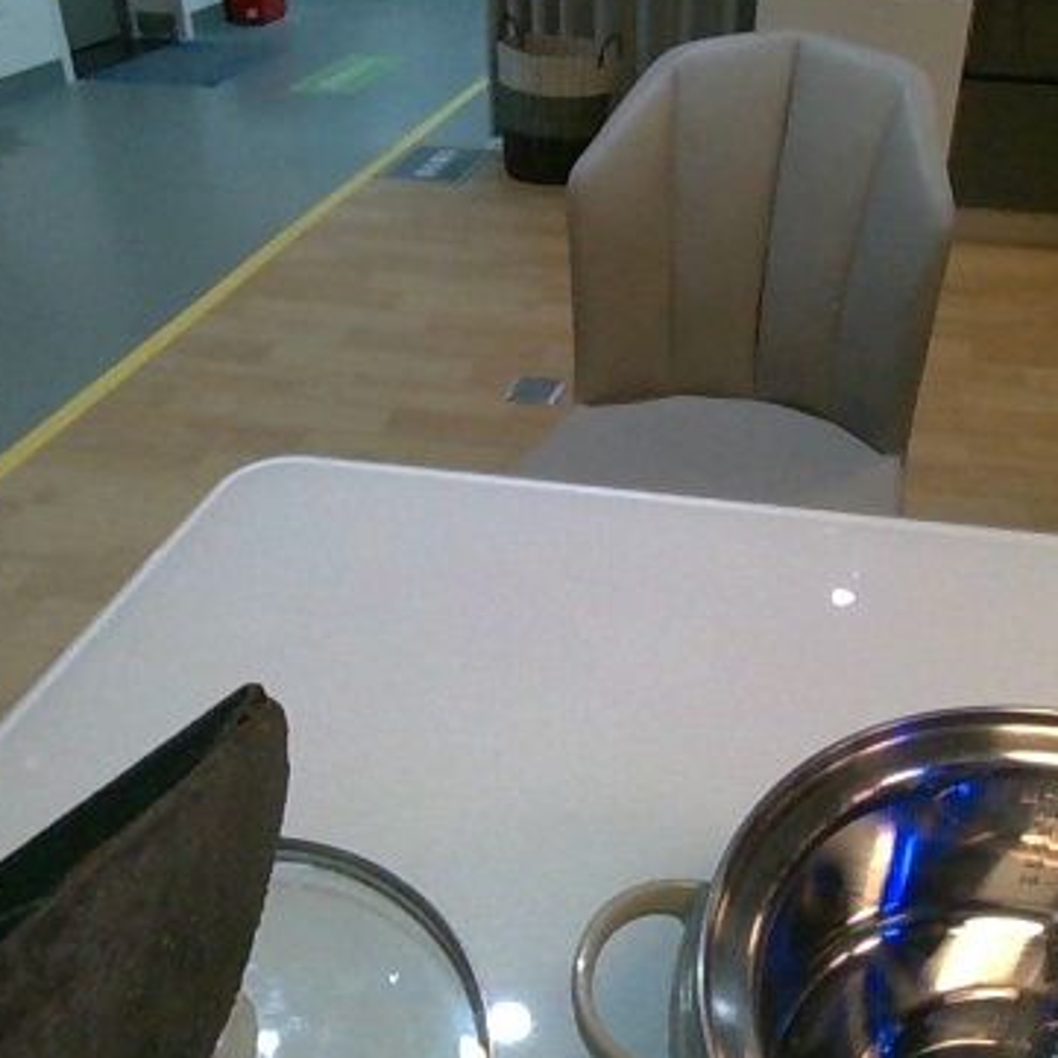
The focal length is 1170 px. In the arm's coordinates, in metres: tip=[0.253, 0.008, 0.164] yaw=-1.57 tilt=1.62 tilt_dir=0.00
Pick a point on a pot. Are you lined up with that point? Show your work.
Pot: pixel (962, 959)
Spot straight below the gripper: below the image
Error right in the image ≈ 0.113 m
Error up in the image ≈ 0.218 m
Image right, in the arm's axes = (cos(yaw), sin(yaw)) = (cos(-1.57), sin(-1.57)) = (0.001, -1.000)
Image up, in the arm's axes = (-sin(yaw), cos(yaw)) = (1.000, 0.001)
Move = error right × image right + error up × image up = 0.113 × (0.001, -1.000) + 0.218 × (1.000, 0.001) = (0.218, -0.113) m
Target = tip + move = (0.253, 0.008) + (0.218, -0.113) = (0.471, -0.105) m
Length of the move = √(0.218² + (-0.113)²) = 0.246 m
Lined up (within 0.02 m)? 0.246 ≥ 0.02, so no
